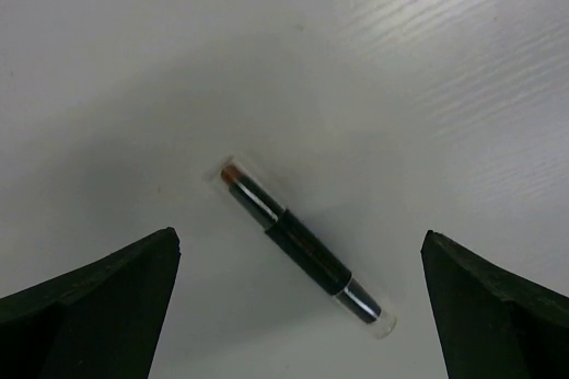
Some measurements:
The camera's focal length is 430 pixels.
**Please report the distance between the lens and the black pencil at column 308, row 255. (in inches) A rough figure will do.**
8 in

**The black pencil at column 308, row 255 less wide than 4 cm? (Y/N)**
Y

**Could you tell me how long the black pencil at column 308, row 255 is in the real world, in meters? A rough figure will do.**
0.11 m

